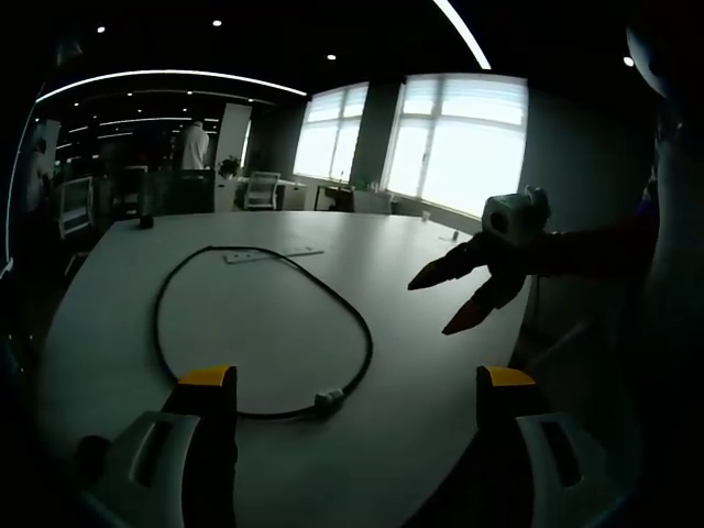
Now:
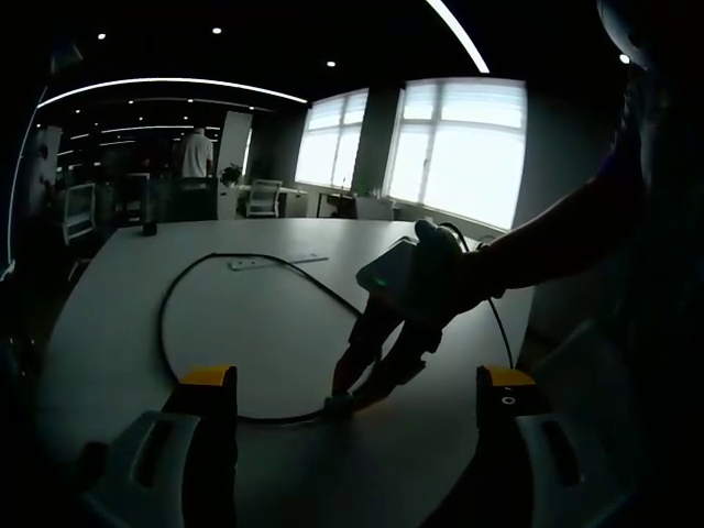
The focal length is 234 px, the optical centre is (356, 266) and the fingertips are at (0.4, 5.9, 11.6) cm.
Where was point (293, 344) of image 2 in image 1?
[287, 339]
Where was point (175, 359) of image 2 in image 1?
[170, 353]
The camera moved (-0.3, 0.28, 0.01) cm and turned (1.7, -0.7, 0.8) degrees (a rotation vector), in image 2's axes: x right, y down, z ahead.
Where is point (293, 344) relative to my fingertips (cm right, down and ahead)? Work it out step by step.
In image 1: (287, 339)
Lens distortion: small
Corrected for the turn = (287, 339) rotated by (-1.7, 0.7, -0.8) degrees = (291, 347)
Shift in y = 347 − 344 = 3 px, too small to triangulate
Depth ≈ 31.7 cm
Right of the camera ≈ -9.1 cm
Down from the camera ≈ 11.4 cm
Offset = (right, down, depth) − fingertips = (-9.1, 11.4, 31.7) − (0.4, 5.9, 11.6) = (-9.5, 5.5, 20.1) cm
Would the fingertips close on that exact spot? no
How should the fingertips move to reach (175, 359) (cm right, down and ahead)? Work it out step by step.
In image 1: (170, 353)
Lens distortion: too large to triangulate
Depth ≈ 22.0 cm
Right of the camera ≈ -23.7 cm
Down from the camera ≈ 12.2 cm
Offset = (right, down, depth) − fingertips = (-23.7, 12.2, 22.0) − (0.4, 5.9, 11.6) = (-24.1, 6.3, 10.4) cm
Would the fingertips close on that exact spot? no
